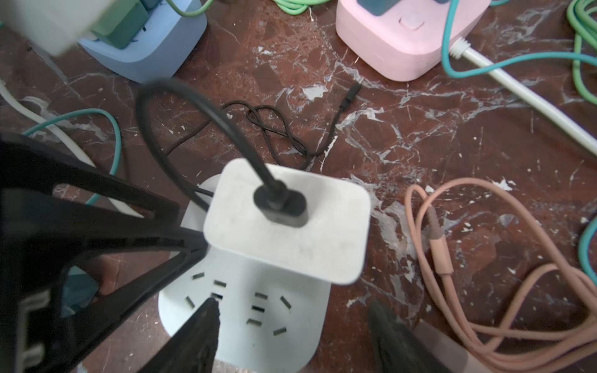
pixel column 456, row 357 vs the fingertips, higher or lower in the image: Lower.
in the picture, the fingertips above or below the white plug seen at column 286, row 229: Below.
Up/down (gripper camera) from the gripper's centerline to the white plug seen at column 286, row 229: Up.
